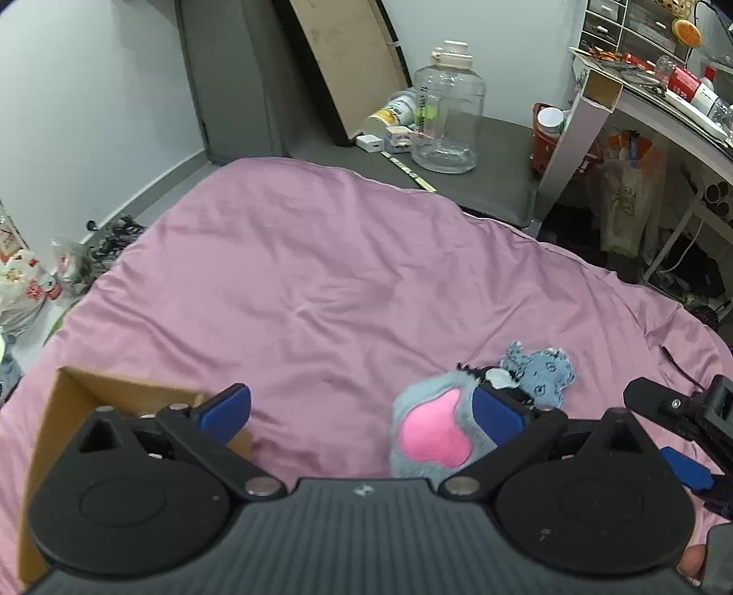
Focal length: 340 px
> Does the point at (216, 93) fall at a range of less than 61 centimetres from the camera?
no
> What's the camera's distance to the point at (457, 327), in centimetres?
31.0
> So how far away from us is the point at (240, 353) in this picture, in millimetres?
299
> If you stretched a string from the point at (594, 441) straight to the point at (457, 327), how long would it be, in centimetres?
24.5
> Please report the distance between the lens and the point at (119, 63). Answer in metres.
0.766
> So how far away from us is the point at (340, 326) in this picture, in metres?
0.310
